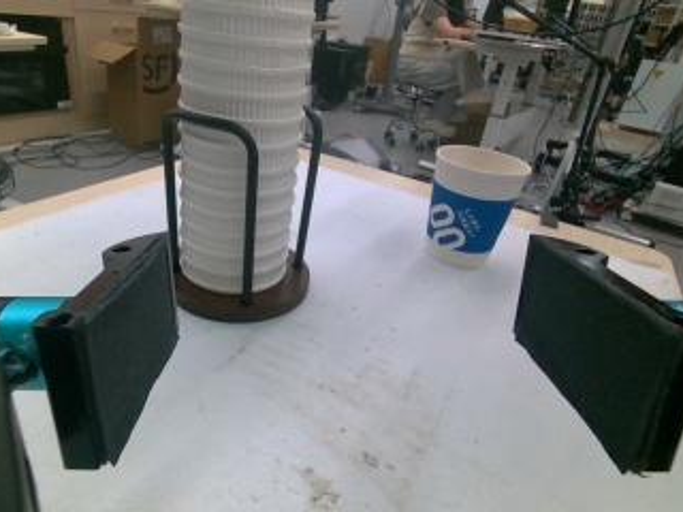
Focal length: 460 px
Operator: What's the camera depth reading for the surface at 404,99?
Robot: Around 374.9 cm
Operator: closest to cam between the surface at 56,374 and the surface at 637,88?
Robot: The surface at 56,374
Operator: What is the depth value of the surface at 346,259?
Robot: Around 40.2 cm
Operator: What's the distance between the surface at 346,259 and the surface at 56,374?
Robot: Around 34.2 cm
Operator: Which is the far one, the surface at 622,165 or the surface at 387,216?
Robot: The surface at 622,165
